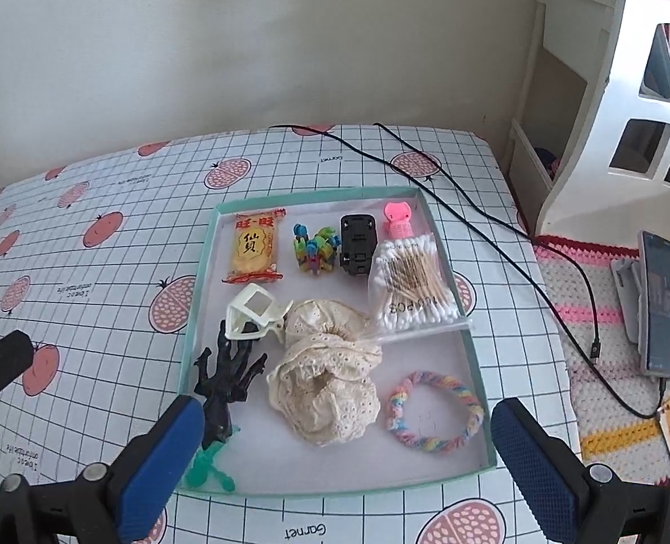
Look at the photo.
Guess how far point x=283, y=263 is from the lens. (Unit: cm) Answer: I'd estimate 34.6 cm.
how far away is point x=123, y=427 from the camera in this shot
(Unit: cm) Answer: Close to 24.7 cm.
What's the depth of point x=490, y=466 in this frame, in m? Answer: It's roughly 0.208 m from the lens.
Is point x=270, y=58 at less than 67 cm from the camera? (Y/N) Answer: Y
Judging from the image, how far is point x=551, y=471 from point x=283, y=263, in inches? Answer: My estimate is 12.1 in.
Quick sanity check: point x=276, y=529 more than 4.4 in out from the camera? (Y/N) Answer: Y
